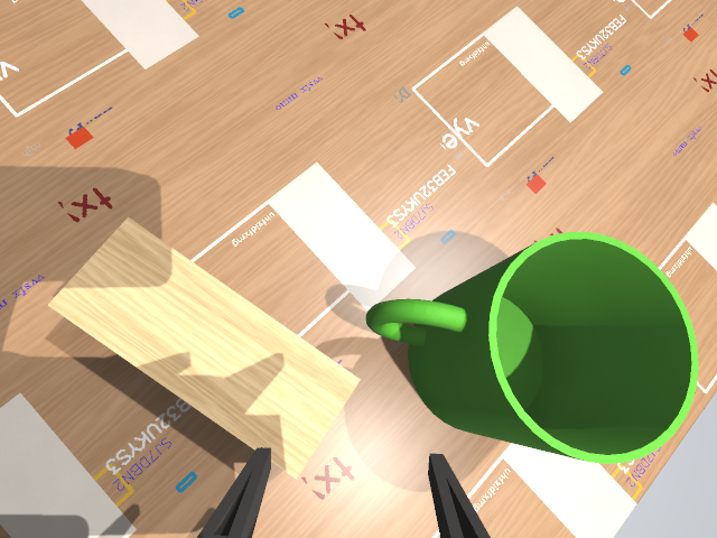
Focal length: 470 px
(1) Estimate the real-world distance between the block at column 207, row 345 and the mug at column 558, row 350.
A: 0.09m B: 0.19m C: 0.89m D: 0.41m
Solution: B: 0.19m
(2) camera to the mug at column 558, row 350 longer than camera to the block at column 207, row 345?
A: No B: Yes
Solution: B: Yes
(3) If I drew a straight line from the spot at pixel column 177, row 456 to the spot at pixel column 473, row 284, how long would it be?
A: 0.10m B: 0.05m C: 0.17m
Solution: C: 0.17m
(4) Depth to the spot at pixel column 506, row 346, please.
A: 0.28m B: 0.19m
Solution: A: 0.28m
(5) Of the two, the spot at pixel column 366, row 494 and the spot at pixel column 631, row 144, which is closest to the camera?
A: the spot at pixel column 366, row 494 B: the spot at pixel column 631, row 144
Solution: A: the spot at pixel column 366, row 494
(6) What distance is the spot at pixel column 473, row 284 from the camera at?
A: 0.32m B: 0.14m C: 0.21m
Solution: C: 0.21m
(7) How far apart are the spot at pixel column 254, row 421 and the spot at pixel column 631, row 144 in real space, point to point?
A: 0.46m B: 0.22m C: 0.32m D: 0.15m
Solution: C: 0.32m
